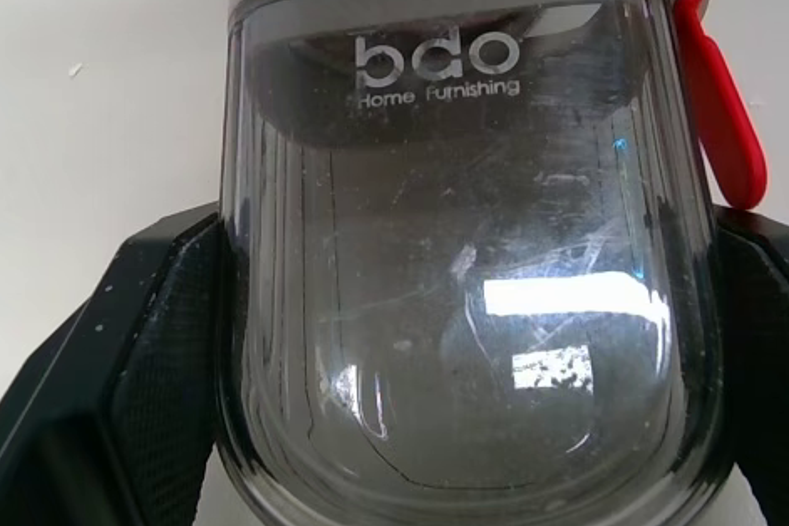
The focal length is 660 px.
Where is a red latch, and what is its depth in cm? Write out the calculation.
Position in the image: (722, 124)
Endpoints: (675, 3), (755, 206)
Size in pixels = sqrt((755 - 675)^2 + (206 - 3)^2) = 218 px
Physical size ≈ 3.1 cm
Depth = focal length * physical size / size in pixels = 660 * 3.1 / 218 = 9.4 cm
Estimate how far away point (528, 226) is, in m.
0.08
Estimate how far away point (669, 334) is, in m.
0.07
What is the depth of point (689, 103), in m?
0.09
